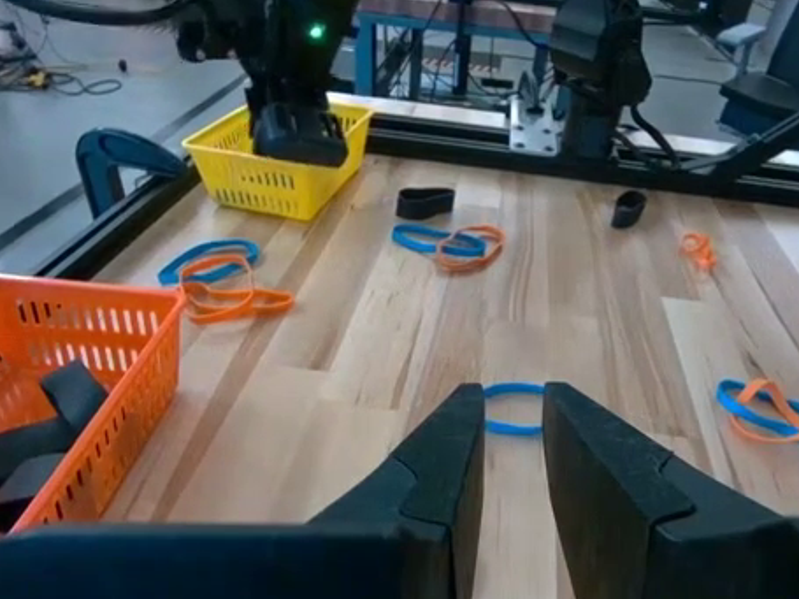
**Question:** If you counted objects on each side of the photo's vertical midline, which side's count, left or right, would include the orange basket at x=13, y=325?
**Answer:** Left

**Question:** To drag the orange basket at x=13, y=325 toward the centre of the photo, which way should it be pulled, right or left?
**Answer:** Right

